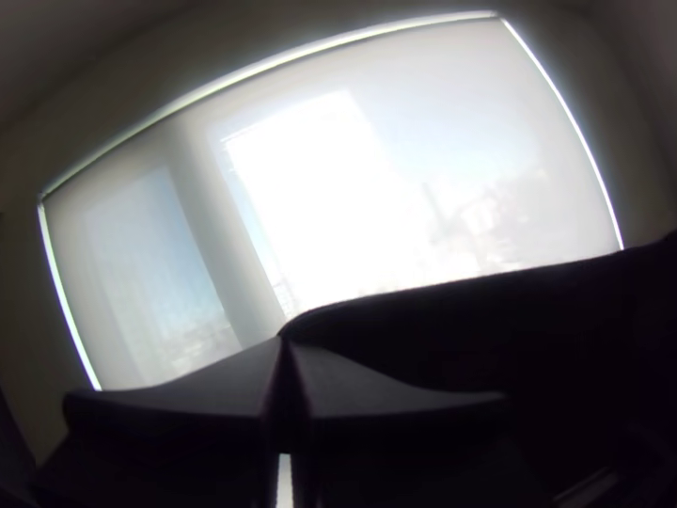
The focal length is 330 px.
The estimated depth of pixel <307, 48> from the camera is 863 millimeters.
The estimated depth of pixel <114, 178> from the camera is 793 millimeters.
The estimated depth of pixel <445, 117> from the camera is 879 millimeters.
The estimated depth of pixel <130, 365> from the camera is 765 millimeters.
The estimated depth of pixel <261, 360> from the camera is 74 millimeters.
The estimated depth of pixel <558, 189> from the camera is 901 millimeters.
